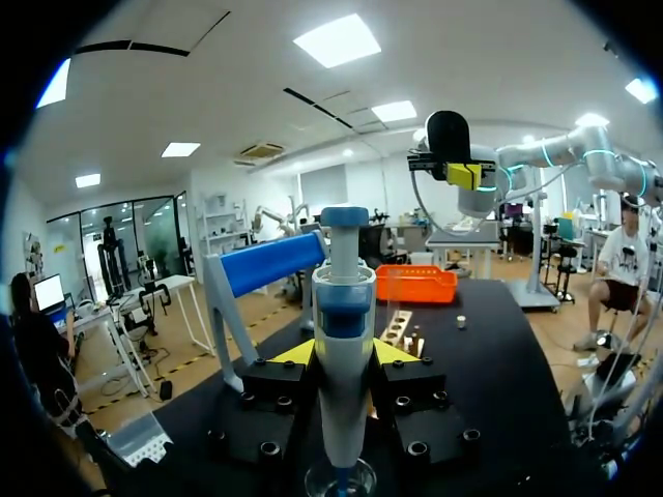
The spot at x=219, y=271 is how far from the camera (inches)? 10.9
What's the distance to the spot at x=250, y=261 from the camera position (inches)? 13.1
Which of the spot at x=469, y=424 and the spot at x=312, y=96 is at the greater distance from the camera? spot at x=312, y=96
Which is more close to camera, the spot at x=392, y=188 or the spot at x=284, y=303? spot at x=284, y=303
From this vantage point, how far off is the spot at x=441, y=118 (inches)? 9.8
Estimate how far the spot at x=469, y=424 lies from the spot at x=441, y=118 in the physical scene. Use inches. 18.0
